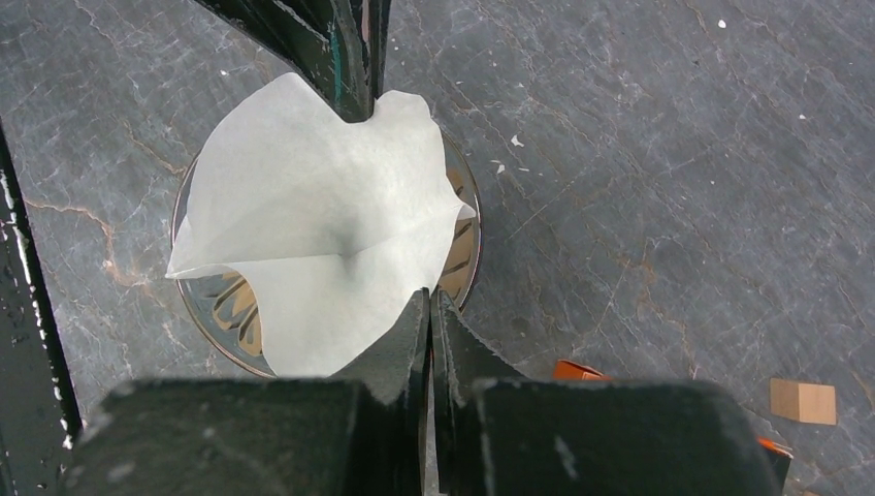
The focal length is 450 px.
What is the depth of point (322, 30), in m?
0.124
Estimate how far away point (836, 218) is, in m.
0.341
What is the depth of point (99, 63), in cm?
33.2
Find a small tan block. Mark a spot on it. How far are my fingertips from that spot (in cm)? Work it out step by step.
Where the fingertips would meet: pixel (430, 299), depth: about 15.0 cm
Small tan block: pixel (803, 402), depth: about 29.5 cm
Ahead = object depth - fingertip depth = 29.5 - 15.0 = 14.5 cm
Right of the fingertips: about 24.7 cm
Down from the fingertips: about 8.5 cm
Distance = sqrt(ahead^2 + right^2 + down^2) = sqrt(14.5^2 + 24.7^2 + 8.5^2) = 29.9 cm
